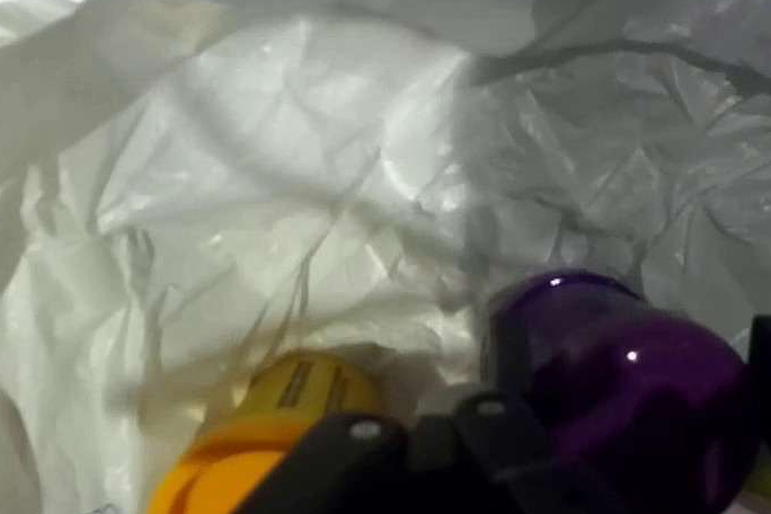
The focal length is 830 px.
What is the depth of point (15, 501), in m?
0.175
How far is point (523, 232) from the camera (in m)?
0.202
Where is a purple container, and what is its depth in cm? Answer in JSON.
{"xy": [637, 395], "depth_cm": 15.0}
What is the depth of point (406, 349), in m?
0.213
